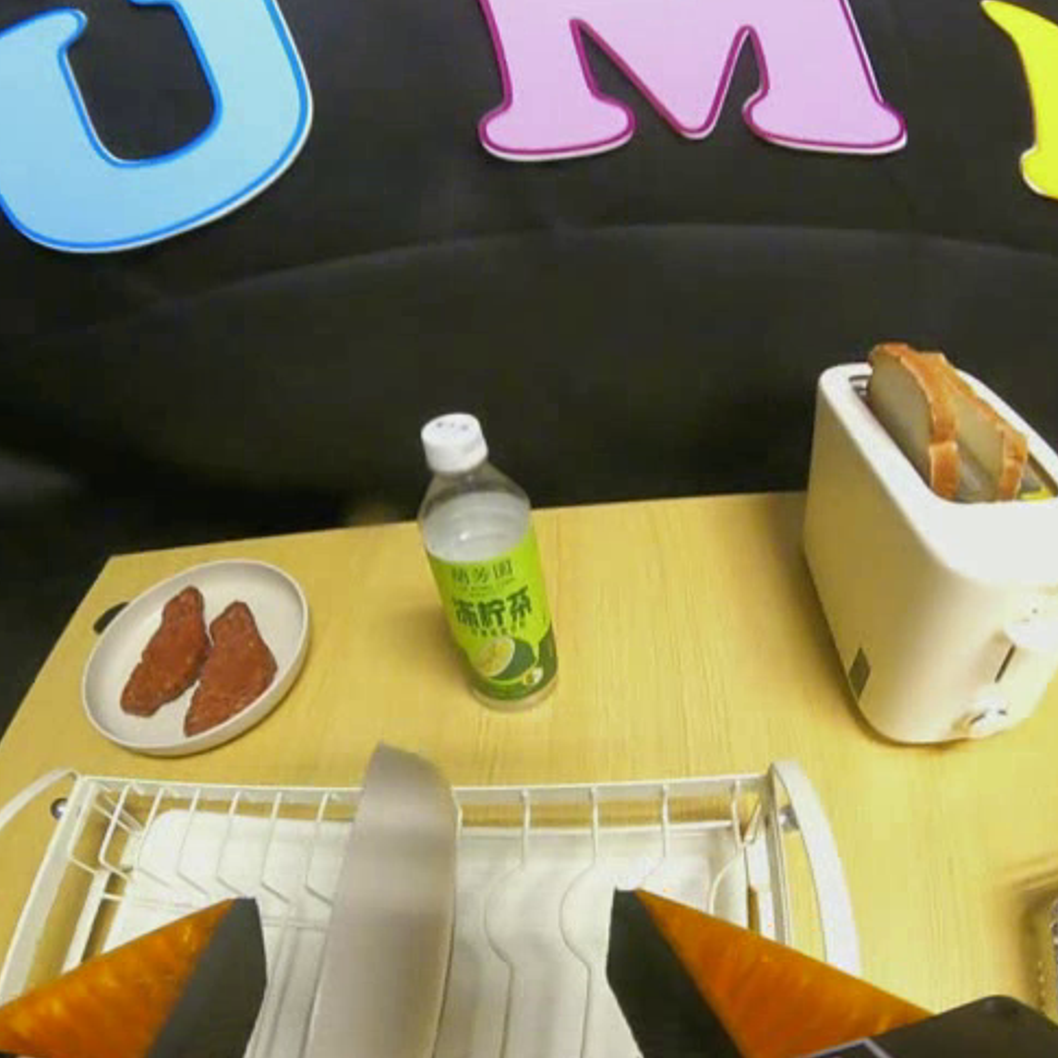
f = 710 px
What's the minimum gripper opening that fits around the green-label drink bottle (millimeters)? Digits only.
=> 55
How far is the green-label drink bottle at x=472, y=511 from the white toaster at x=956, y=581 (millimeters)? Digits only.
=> 240
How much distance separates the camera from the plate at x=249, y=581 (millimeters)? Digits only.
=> 598
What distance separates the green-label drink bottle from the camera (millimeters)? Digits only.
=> 353
